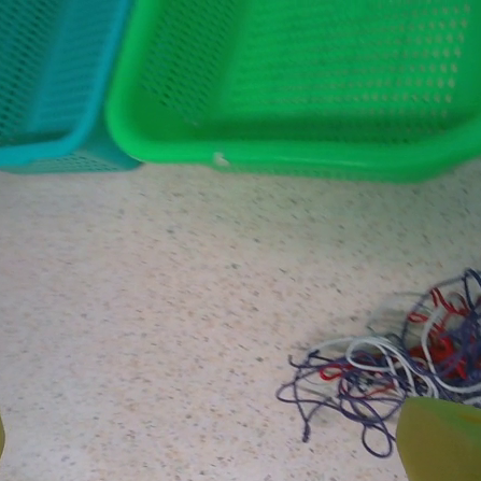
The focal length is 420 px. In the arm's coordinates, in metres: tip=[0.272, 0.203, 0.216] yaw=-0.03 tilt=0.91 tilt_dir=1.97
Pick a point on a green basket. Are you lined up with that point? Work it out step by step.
Green basket: at (380, 90)
Spot straight below the gripper: (353, 414)
Error right in the image ≈ 0.049 m
Error up in the image ≈ 0.222 m
Image right, in the arm's axes = (cos(yaw), sin(yaw)) = (cos(-0.03), sin(-0.03)) = (1.000, -0.030)
Image up, in the arm's axes = (-sin(yaw), cos(yaw)) = (0.030, 1.000)
Move = error right × image right + error up × image up = 0.049 × (1.000, -0.030) + 0.222 × (0.030, 1.000) = (0.056, 0.221) m
Goal = tip + move = (0.272, 0.203) + (0.056, 0.221) = (0.328, 0.424) m
Length of the move = √(0.056² + 0.221²) = 0.228 m
Lined up (within 0.02 m)? 0.228 ≥ 0.02, so no
